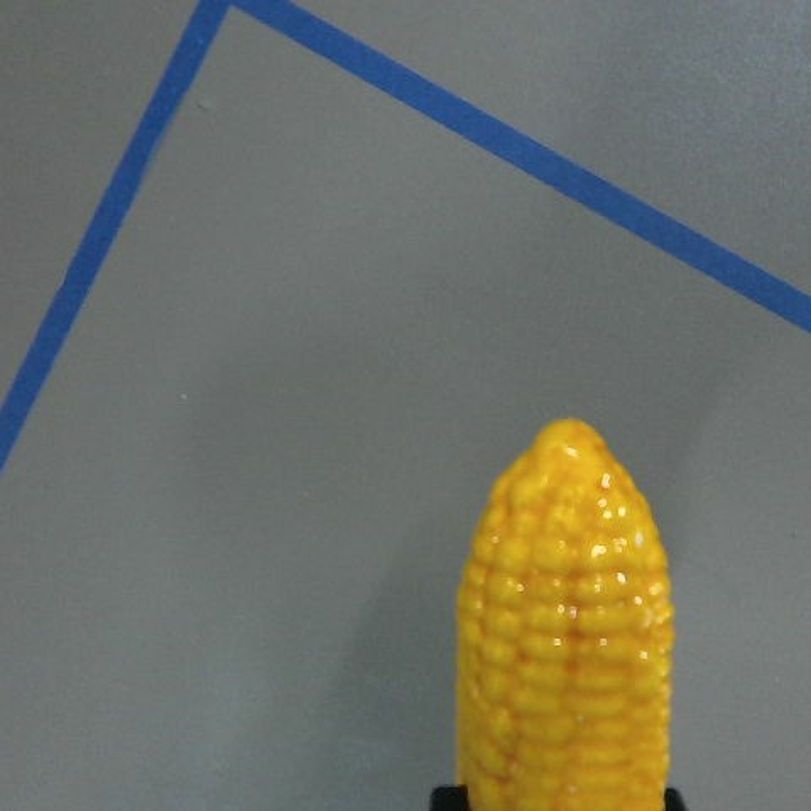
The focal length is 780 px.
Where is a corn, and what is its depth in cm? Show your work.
Position in the image: (563, 598)
Edges: (458, 615), (671, 615)
Apparent size = 671 - 458 = 213 px
Real size ≈ 5.0 cm
Depth = focal length * real size / apparent size = 780 * 5.0 / 213 = 18.3 cm
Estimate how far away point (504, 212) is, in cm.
25.5
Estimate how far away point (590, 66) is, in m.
0.248
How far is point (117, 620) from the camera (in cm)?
28.1
